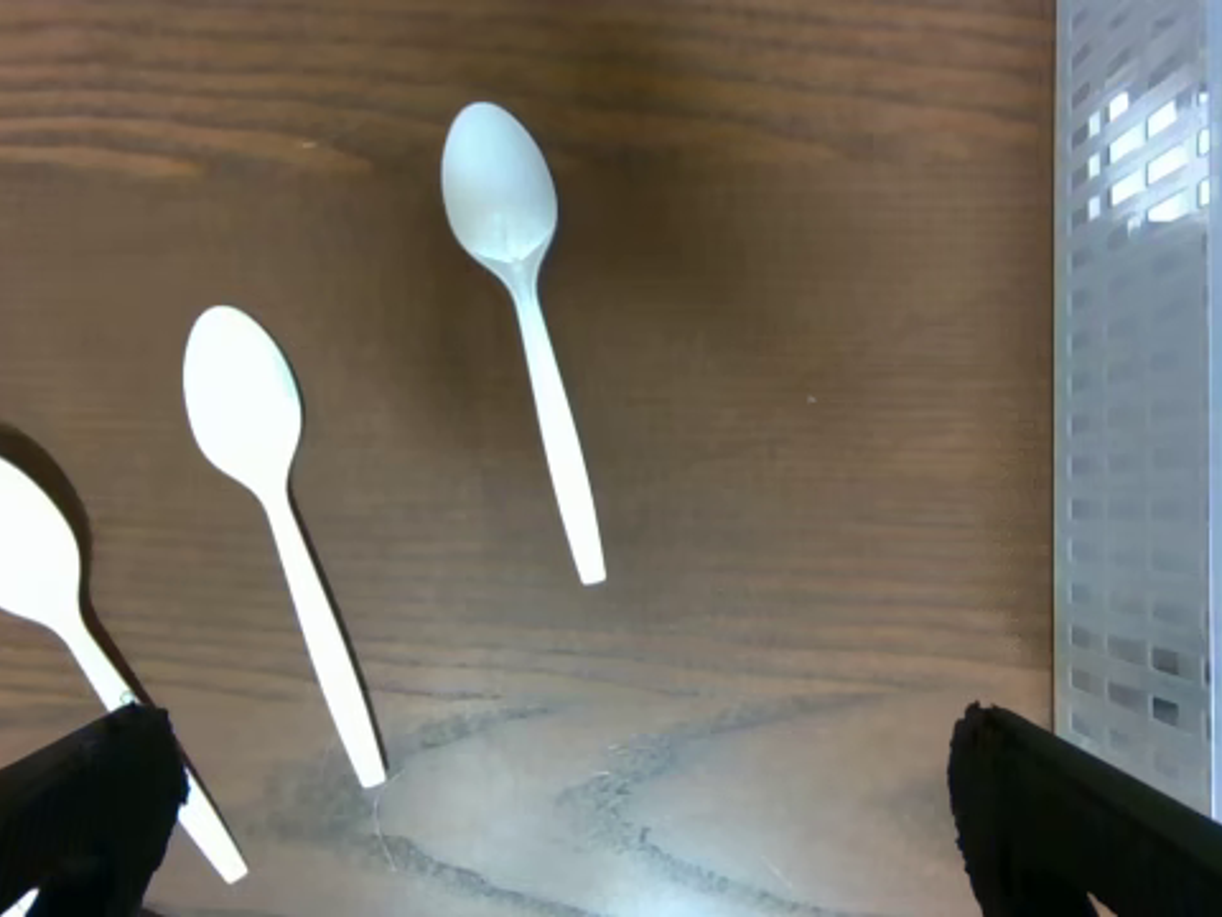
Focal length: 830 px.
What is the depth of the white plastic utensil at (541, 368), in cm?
28.3
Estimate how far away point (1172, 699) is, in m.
0.21
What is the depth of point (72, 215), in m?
0.28
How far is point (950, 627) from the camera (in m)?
0.27
